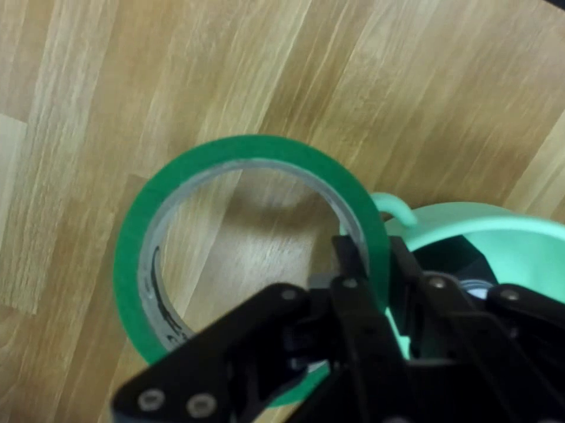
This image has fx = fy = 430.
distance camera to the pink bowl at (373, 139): pink bowl not found
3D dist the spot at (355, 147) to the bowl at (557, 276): 13cm
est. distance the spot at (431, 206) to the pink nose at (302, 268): not in frame
